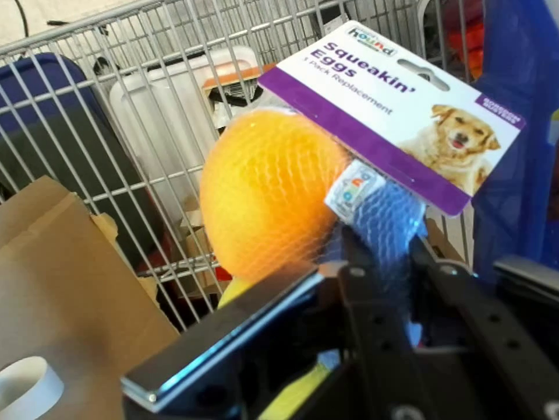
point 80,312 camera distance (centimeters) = 41.1
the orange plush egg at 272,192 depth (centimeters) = 16.6
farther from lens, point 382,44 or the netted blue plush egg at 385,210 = point 382,44
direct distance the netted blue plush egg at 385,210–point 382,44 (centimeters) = 10.1
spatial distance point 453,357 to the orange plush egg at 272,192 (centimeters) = 9.3
